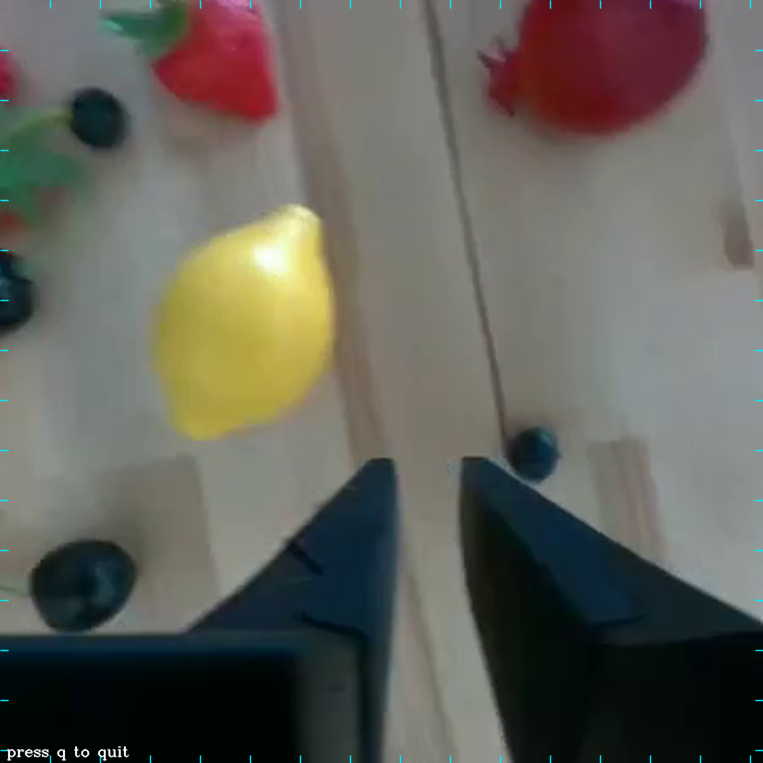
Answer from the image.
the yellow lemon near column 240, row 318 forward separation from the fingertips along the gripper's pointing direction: 6 centimeters
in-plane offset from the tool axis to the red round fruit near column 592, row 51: right by 4 centimeters, up by 7 centimeters
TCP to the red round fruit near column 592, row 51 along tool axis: 9 centimeters
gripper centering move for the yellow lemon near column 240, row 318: left by 4 centimeters, up by 1 centimeter
